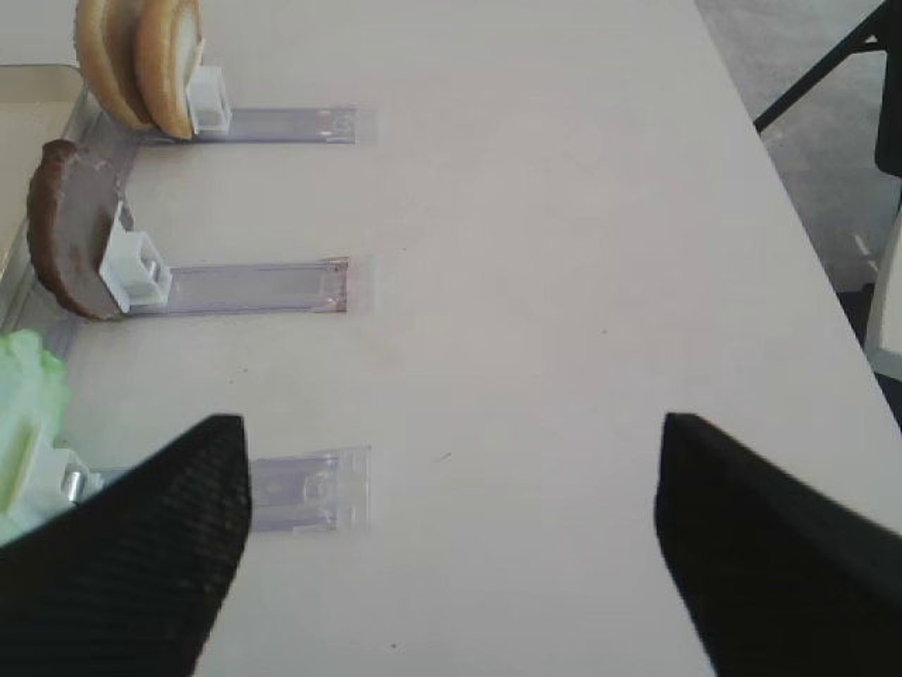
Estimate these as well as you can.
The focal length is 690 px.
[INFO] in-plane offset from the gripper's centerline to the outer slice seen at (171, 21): Left: 139 mm and up: 78 mm.
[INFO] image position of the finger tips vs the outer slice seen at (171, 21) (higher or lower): Lower.
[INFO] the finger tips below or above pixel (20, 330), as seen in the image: Below.
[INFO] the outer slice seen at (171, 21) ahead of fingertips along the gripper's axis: 272 mm.
